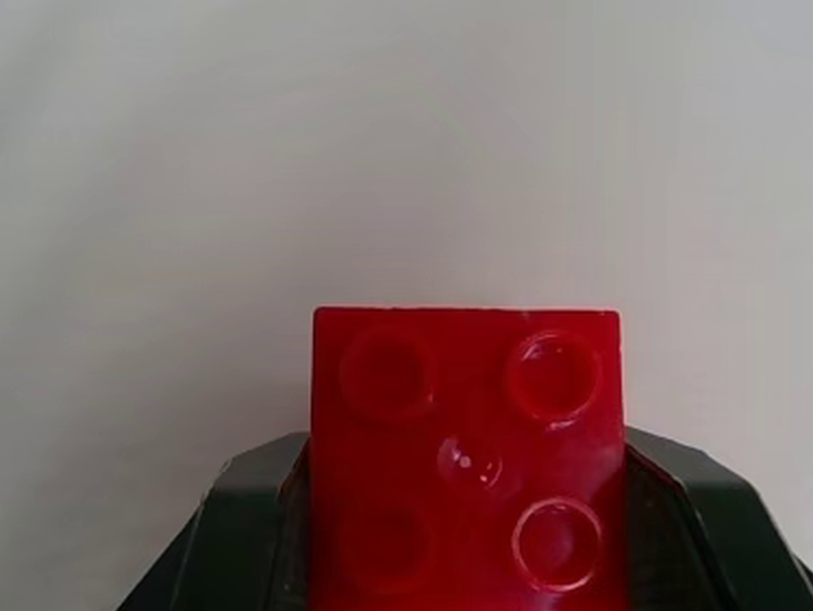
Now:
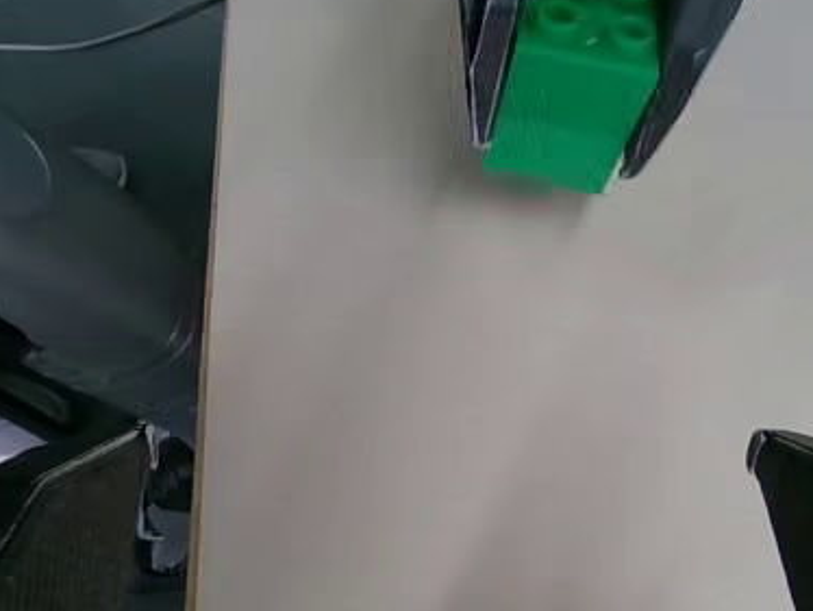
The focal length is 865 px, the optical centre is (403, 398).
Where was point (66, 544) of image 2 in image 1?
on the gripper
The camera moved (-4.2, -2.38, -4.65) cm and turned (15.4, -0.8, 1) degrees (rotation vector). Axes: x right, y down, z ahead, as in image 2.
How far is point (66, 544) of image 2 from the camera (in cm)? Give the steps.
Same point in image 1: it moves with the camera, so can't triangulate
Depth: about 7.5 cm
